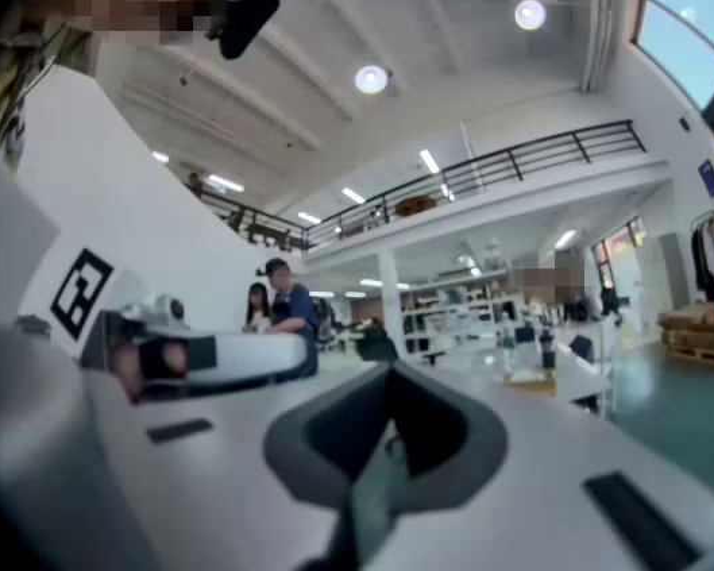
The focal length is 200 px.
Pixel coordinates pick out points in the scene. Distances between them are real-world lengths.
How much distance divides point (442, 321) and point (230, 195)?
819.8 cm

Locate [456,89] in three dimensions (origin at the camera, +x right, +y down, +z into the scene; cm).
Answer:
(202.2, -424.4, 289.1)

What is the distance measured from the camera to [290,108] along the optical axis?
422.3 cm

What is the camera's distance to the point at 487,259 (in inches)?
104.05

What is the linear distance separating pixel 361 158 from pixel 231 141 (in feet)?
12.780

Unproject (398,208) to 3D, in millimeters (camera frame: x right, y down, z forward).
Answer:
(829, -1565, 3877)

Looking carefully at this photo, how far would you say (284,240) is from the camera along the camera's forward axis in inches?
206.37

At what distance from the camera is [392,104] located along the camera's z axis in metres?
3.882

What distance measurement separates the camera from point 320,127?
4.915 meters

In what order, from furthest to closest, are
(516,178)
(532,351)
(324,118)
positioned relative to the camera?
(324,118) > (516,178) > (532,351)

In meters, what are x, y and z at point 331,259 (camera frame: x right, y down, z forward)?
(-0.578, -0.566, 4.534)

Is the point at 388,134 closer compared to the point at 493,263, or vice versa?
the point at 493,263

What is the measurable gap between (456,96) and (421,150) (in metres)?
1.987

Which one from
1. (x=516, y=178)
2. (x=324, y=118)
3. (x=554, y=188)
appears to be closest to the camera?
(x=554, y=188)

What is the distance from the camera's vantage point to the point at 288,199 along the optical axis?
622.7 centimetres

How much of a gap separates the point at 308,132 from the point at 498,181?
5260 millimetres

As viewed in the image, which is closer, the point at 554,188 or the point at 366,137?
the point at 554,188

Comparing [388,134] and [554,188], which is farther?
[388,134]

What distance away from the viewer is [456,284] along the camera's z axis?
119.30 inches

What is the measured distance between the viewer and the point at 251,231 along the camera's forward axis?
450.1 centimetres

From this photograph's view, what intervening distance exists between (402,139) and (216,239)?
4109 mm

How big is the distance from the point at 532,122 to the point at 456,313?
3856mm

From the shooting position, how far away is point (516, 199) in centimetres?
225.3
